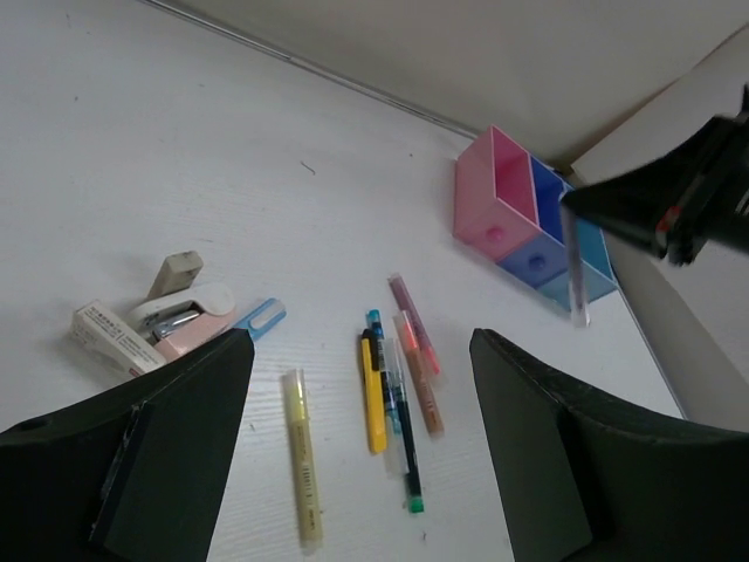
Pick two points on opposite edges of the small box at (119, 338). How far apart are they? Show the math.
Actual size ≈ 2.0 cm
Edges: (105, 356), (129, 327)
Apparent size = √((129 - 105)² + (356 - 327)²) = 38 px
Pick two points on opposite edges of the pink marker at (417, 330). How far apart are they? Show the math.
Actual size ≈ 10.4 cm
Edges: (393, 277), (438, 375)
Apparent size = √((438 - 393)² + (375 - 277)²) = 108 px
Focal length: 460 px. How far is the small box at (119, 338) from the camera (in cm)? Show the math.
Depth = focal length · actual size / apparent size = 460 · 2.0 / 38 = 24.2 cm
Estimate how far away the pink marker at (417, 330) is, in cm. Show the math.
Depth = focal length · actual size / apparent size = 460 · 10.4 / 108 = 44.3 cm
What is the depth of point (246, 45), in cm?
51.8
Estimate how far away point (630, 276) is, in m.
0.834
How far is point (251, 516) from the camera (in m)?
0.279
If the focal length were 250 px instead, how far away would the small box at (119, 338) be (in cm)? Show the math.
Depth = focal length · actual size / apparent size = 250 · 2.0 / 38 = 13.2 cm
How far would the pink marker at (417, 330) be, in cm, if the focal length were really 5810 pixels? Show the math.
Depth = focal length · actual size / apparent size = 5810 · 10.4 / 108 = 559.5 cm
